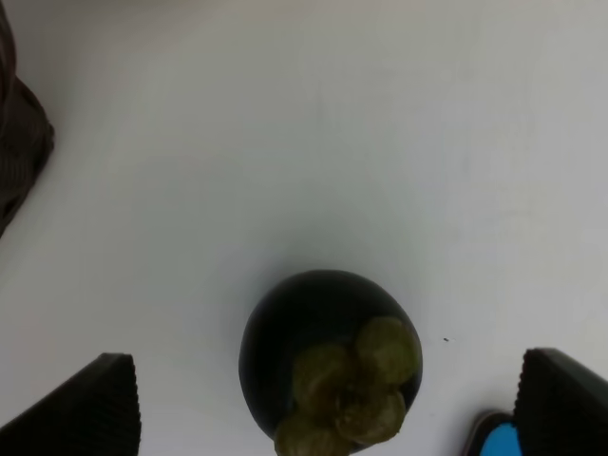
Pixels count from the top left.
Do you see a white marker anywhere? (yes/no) no
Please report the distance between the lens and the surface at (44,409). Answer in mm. 89
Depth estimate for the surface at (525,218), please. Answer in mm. 217
